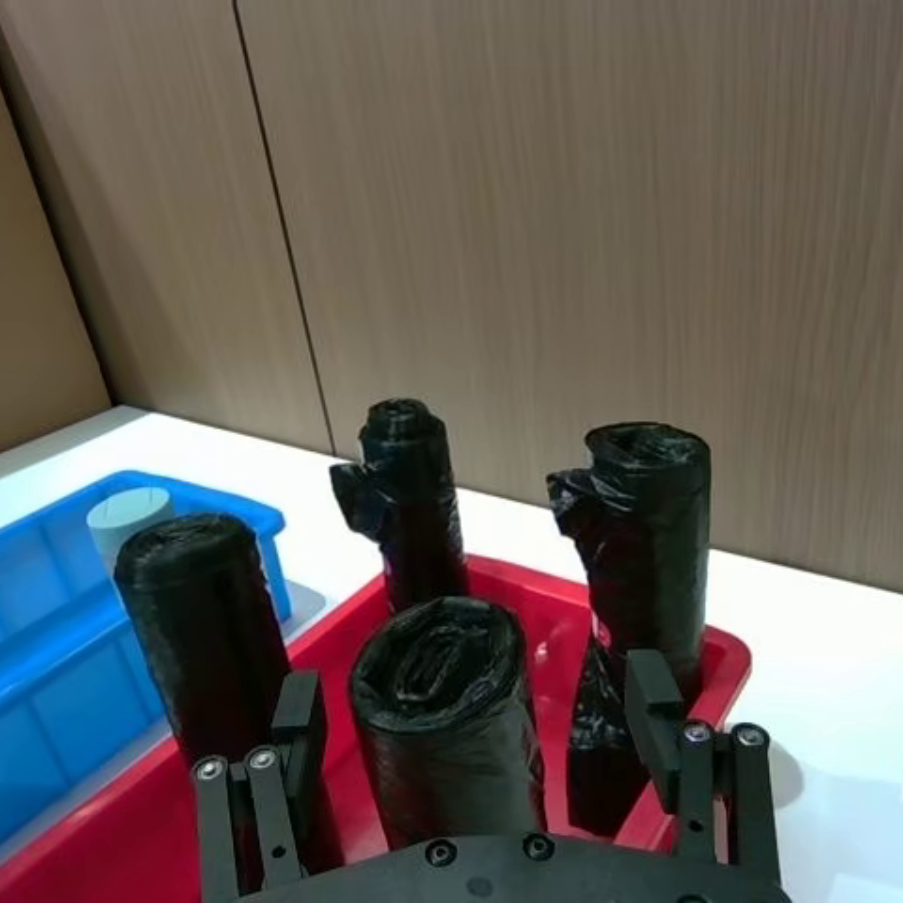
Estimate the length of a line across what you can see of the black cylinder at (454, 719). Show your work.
Physical span ~ 4.0 cm
Edges: (359, 733), (530, 708)
Span in the image = sqrt((530 - 359)**2 + (733 - 708)**2) = 173 px
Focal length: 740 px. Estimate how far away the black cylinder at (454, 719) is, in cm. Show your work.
Distance = focal length * physical span / span in the image = 740 * 4.0 / 173 = 17.1 cm
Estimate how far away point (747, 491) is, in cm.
45.7
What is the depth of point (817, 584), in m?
0.441
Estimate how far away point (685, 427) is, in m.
0.465
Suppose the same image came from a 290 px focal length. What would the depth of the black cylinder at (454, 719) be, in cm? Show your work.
Distance = focal length * physical span / span in the image = 290 * 4.0 / 173 = 6.7 cm
